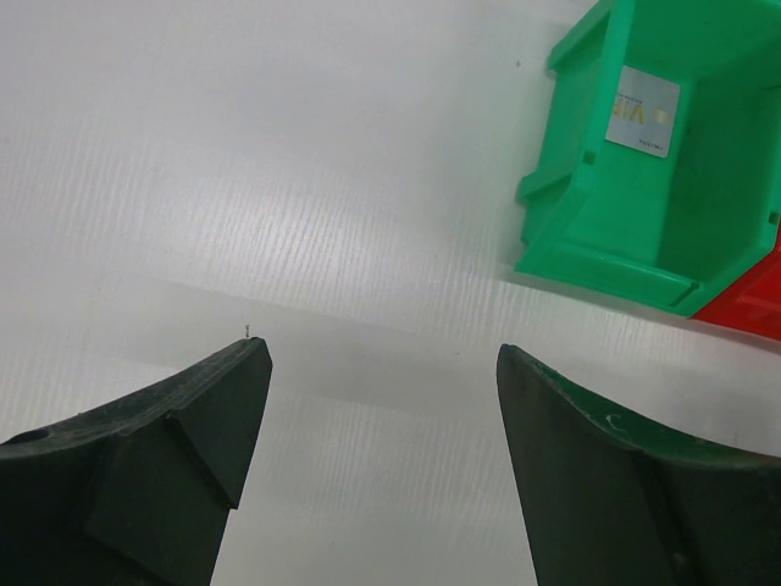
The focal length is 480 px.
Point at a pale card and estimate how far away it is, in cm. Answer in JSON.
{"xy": [643, 97], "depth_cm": 32.5}
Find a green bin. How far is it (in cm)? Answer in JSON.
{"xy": [586, 233], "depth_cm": 31.7}
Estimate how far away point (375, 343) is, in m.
0.295
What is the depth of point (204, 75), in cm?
28.1
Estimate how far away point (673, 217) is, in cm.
32.1
